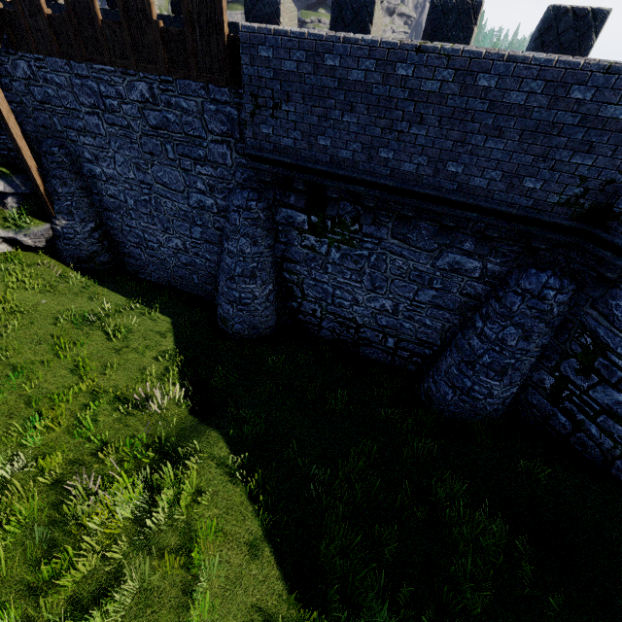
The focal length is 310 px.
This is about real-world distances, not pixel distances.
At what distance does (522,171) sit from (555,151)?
0.57 m

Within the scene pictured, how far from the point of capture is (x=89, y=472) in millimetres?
6766

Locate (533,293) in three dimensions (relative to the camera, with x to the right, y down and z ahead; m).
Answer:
(5.18, -0.42, 7.26)

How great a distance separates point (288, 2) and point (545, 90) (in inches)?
350

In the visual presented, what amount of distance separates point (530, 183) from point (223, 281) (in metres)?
8.87

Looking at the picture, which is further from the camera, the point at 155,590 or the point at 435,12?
the point at 435,12

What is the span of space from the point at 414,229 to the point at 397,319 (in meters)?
3.12

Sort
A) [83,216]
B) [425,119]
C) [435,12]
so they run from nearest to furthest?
1. [425,119]
2. [435,12]
3. [83,216]

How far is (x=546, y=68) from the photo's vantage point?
17.3 ft

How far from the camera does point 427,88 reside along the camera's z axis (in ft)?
19.9

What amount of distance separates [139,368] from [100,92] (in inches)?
343

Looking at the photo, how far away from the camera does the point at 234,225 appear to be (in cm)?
975

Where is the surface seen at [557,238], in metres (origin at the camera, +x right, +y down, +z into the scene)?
(5.32, -1.56, 6.72)

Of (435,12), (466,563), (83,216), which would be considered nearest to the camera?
(466,563)

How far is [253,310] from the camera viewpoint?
35.8 ft

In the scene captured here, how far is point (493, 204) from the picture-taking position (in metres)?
6.73

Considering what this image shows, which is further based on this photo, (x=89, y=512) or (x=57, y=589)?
(x=89, y=512)

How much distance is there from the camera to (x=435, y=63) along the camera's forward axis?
5.79 metres

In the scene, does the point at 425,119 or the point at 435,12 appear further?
the point at 435,12

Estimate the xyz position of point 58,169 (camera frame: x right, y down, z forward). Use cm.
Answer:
(-957, -536, 1180)

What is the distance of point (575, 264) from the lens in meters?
7.07

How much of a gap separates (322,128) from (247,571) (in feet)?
29.8

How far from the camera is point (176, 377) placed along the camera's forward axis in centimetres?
1005
